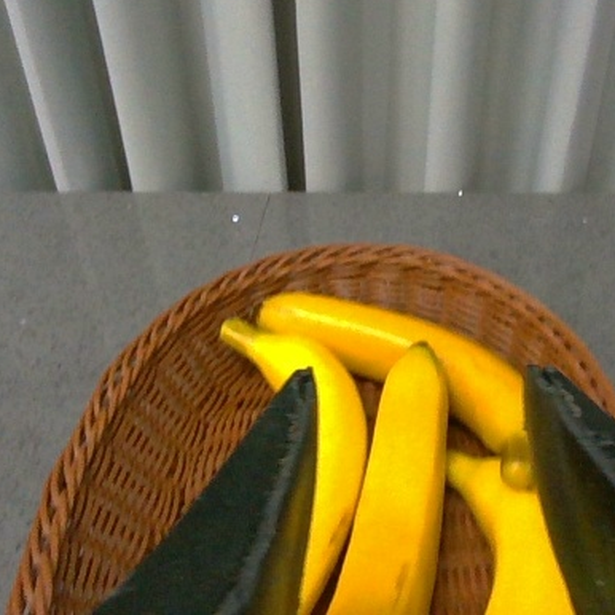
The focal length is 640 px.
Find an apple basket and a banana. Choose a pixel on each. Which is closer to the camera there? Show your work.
Apple basket: at (176, 403), depth ≈ 34.9 cm
Banana: at (387, 574), depth ≈ 25.3 cm
Compare the depths: 25.3 < 34.9
Closer to the camera: banana
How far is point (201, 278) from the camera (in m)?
0.50
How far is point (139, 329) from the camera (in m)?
0.45
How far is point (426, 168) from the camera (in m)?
0.63
